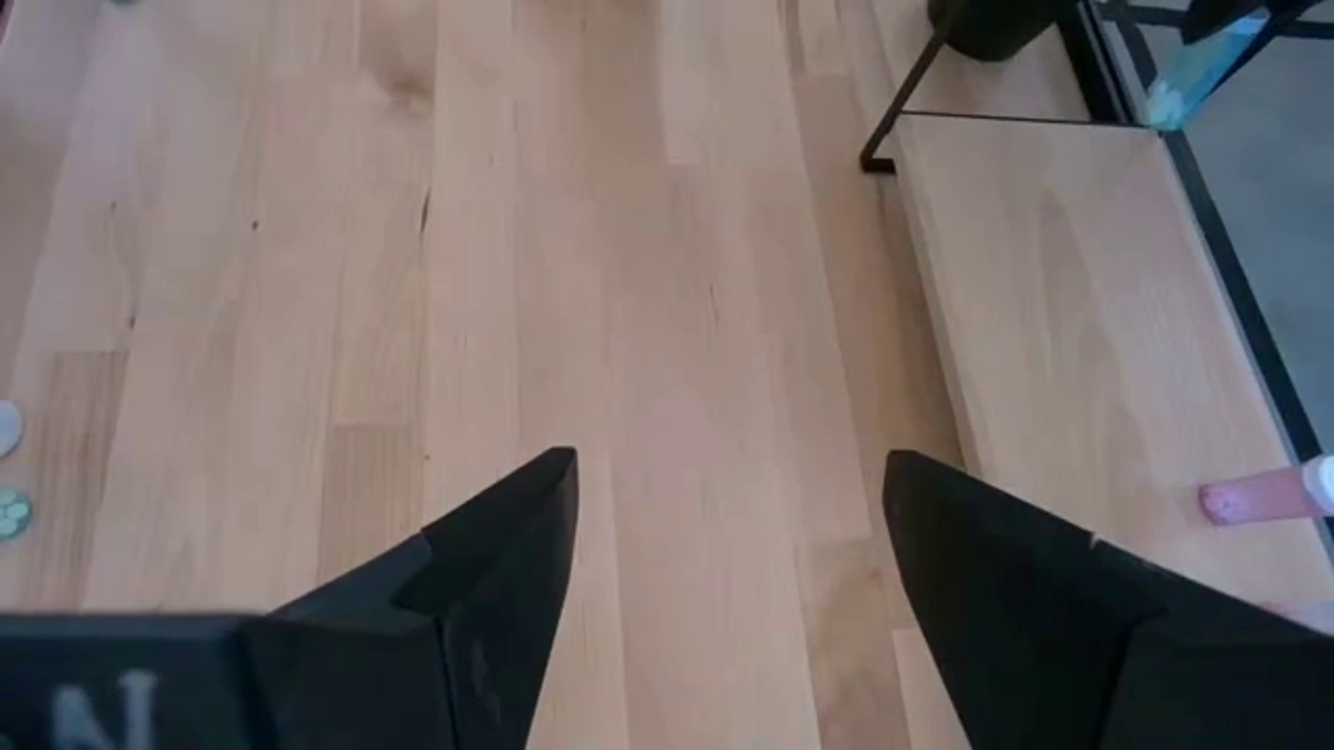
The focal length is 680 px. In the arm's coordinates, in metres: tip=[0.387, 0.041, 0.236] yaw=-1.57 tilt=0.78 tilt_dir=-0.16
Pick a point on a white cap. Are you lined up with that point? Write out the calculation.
White cap: pixel (1318, 471)
Going straight down, the gripper lands at: (608, 603)
Gap right in the picture ≈ 0.313 m
Gap up in the picture ≈ 0.053 m
Picture right, in the arm's axes = (cos(yaw), sin(yaw)) = (cos(-1.57), sin(-1.57)) = (0.001, -1.000)
Picture up, in the arm's axes = (-sin(yaw), cos(yaw)) = (1.000, 0.001)
Move = gap right × picture right + gap up × picture up = 0.313 × (0.001, -1.000) + 0.053 × (1.000, 0.001) = (0.053, -0.313) m
New position = tip + move = (0.387, 0.041) + (0.053, -0.313) = (0.440, -0.272) m
Distance to move = √(0.053² + (-0.313)²) = 0.317 m
Lined up (within 0.02 m)? 0.317 ≥ 0.02, so no
